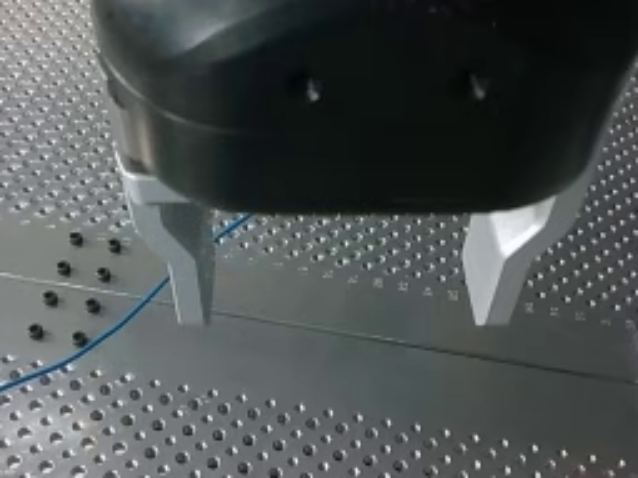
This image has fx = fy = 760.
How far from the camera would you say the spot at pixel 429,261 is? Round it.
0.62 m.
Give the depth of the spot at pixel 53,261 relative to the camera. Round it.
0.56 m.
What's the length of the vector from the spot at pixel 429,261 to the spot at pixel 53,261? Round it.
0.29 m.
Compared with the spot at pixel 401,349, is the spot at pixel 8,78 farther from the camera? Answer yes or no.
Yes.
